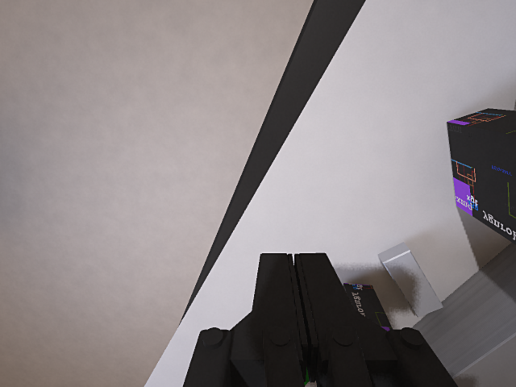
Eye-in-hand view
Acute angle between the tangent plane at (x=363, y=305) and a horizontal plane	90 degrees
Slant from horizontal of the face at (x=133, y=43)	0 degrees
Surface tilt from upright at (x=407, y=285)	90 degrees
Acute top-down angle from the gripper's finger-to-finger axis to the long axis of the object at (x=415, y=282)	56 degrees
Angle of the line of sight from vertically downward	22 degrees
